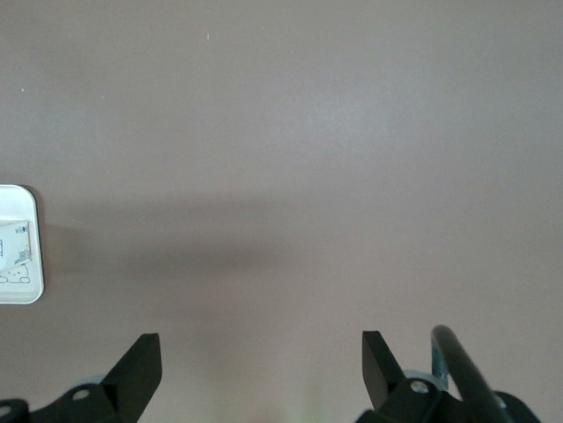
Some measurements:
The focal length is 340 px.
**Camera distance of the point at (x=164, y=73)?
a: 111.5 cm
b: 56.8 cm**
b: 56.8 cm

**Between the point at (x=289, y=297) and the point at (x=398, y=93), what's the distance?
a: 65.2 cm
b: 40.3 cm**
b: 40.3 cm

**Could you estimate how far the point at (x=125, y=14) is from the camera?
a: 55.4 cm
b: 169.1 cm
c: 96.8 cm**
a: 55.4 cm

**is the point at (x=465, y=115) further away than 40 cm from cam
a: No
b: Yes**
b: Yes

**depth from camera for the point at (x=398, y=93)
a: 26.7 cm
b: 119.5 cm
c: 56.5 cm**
c: 56.5 cm

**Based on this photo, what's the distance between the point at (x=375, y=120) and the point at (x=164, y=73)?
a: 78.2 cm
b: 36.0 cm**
b: 36.0 cm

